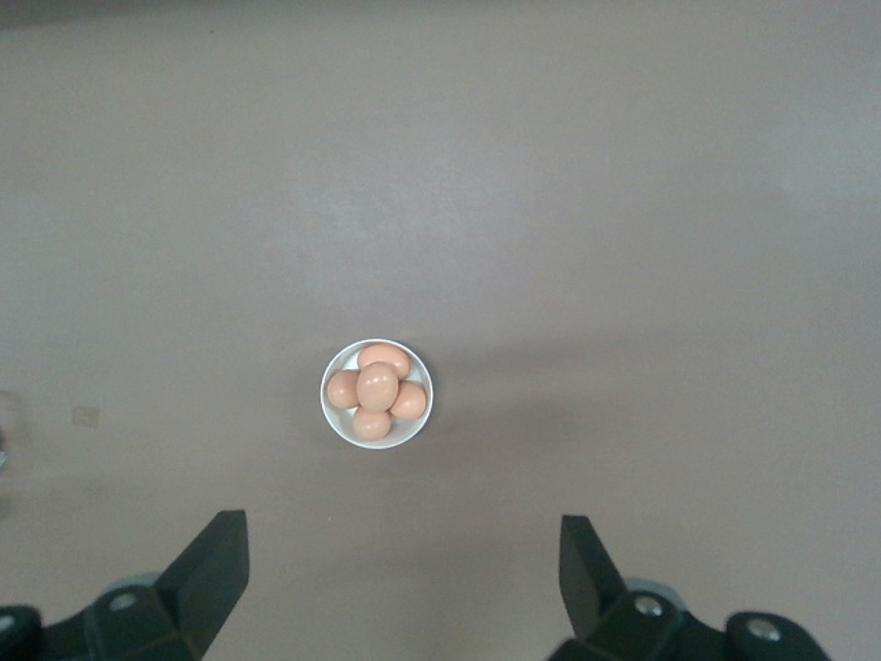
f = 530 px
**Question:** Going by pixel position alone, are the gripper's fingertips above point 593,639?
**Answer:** Yes.

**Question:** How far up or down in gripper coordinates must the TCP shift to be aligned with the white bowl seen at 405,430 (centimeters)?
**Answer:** The up/down offset of the white bowl seen at 405,430 from the tool axis, in the tool frame, is 9.4 cm down.

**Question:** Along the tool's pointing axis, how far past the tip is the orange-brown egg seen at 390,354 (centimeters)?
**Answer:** That'd be 40.8 cm.

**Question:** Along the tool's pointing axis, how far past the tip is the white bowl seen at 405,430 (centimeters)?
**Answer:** That'd be 40.7 cm.

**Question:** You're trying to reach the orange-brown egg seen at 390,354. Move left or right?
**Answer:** Left.

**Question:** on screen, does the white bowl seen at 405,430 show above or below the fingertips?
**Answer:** In the 2D image, the white bowl seen at 405,430 is above the fingertips.

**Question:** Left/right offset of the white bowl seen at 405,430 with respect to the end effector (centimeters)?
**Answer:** Roughly 2.7 cm to the left for the white bowl seen at 405,430.

